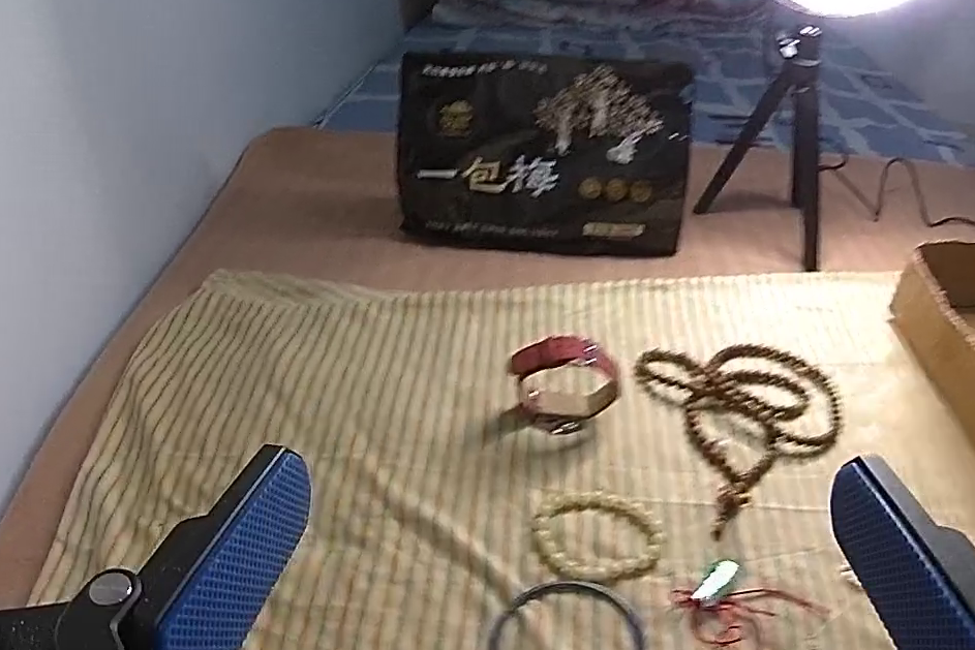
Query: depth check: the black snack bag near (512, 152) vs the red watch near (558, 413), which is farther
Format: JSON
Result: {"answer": "black snack bag"}
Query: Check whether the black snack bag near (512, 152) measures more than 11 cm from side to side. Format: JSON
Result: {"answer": true}
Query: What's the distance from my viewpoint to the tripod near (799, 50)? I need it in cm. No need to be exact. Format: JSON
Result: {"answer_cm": 46}
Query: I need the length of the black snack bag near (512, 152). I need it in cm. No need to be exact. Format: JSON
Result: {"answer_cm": 23}
